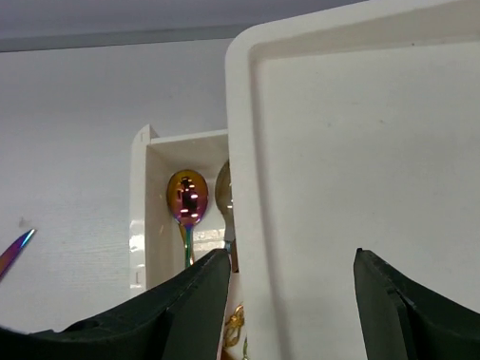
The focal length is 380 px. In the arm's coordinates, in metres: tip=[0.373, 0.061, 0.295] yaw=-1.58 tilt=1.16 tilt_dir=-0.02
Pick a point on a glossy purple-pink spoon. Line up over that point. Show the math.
Glossy purple-pink spoon: pixel (186, 195)
Where the gripper would land: (289, 272)
Gap right in the image ≈ -0.098 m
Gap up in the image ≈ 0.091 m
Image right, in the arm's axes = (cos(yaw), sin(yaw)) = (cos(-1.58), sin(-1.58)) = (-0.009, -1.000)
Image up, in the arm's axes = (-sin(yaw), cos(yaw)) = (1.000, -0.009)
Move = gap right × image right + gap up × image up = -0.098 × (-0.009, -1.000) + 0.091 × (1.000, -0.009) = (0.092, 0.097) m
Goal = tip + move = (0.373, 0.061) + (0.092, 0.097) = (0.465, 0.158) m
Distance to move = √(0.092² + 0.097²) = 0.134 m
Already lined up (within 0.02 m)? 0.134 ≥ 0.02, so no
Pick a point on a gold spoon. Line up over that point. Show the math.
Gold spoon: pixel (221, 181)
Where the gripper would land: (289, 272)
Gap right in the image ≈ -0.064 m
Gap up in the image ≈ 0.102 m
Image right, in the arm's axes = (cos(yaw), sin(yaw)) = (cos(-1.58), sin(-1.58)) = (-0.009, -1.000)
Image up, in the arm's axes = (-sin(yaw), cos(yaw)) = (1.000, -0.009)
Move = gap right × image right + gap up × image up = -0.064 × (-0.009, -1.000) + 0.102 × (1.000, -0.009) = (0.103, 0.063) m
Goal = tip + move = (0.373, 0.061) + (0.103, 0.063) = (0.476, 0.124) m
Distance to move = √(0.103² + 0.063²) = 0.121 m
Already lined up (within 0.02 m)? 0.121 ≥ 0.02, so no
